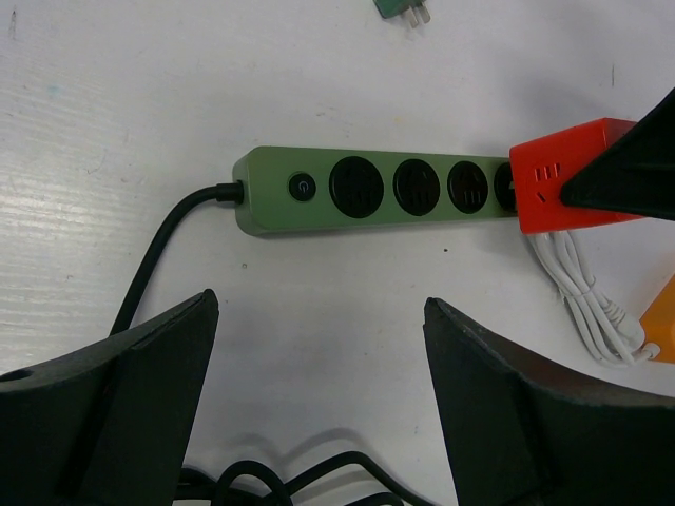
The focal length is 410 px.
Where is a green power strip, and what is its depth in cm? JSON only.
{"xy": [299, 189], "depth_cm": 22.8}
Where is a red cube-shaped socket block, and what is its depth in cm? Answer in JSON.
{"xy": [544, 162], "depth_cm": 25.1}
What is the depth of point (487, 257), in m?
0.33
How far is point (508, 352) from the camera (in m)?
0.09
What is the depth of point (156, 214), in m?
0.22
